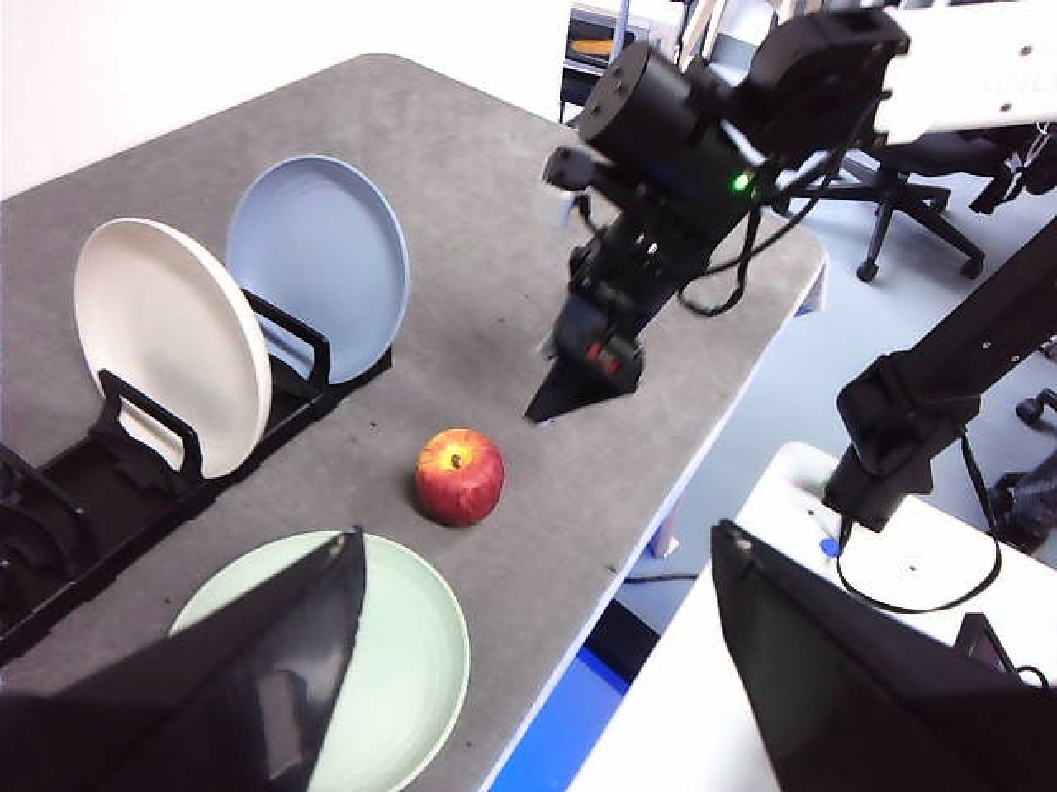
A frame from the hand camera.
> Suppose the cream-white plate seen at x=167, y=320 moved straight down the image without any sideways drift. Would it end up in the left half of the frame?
yes
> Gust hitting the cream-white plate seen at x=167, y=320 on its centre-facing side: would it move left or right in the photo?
left
